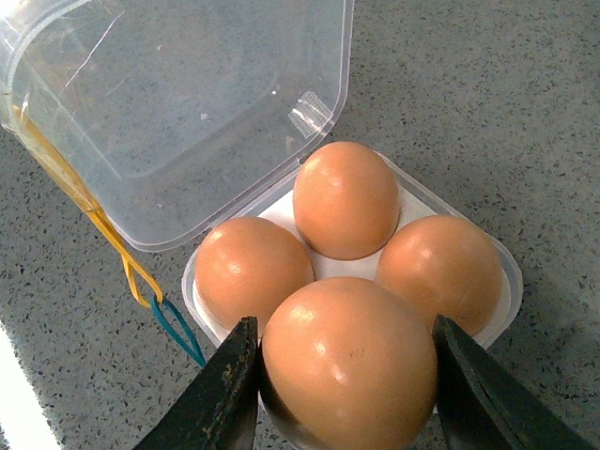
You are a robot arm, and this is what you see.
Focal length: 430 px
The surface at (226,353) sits 8.3 centimeters from the camera.
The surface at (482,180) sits 21.9 centimeters from the camera.
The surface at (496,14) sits 29.0 centimeters from the camera.
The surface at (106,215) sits 12.4 centimeters from the camera.
